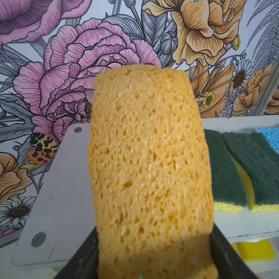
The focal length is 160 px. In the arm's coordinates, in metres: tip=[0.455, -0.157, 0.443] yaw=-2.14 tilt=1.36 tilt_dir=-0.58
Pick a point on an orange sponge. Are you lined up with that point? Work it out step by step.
Orange sponge: pixel (148, 157)
Where the gripper would land if lowered vertically: (154, 225)
Error right in the image ≈ -0.003 m
Error up in the image ≈ 0.005 m
Image right, in the arm's axes = (cos(yaw), sin(yaw)) = (cos(-2.14), sin(-2.14)) = (-0.539, -0.842)
Image up, in the arm's axes = (-sin(yaw), cos(yaw)) = (0.842, -0.539)
Move = error right × image right + error up × image up = -0.003 × (-0.539, -0.842) + 0.005 × (0.842, -0.539) = (0.006, 0.000) m
Goal = tip + move = (0.455, -0.157) + (0.006, 0.000) = (0.461, -0.157) m
Length of the move = √(0.006² + 0.000²) = 0.006 m
Lined up (within 0.02 m)? 0.006 < 0.02, so yes
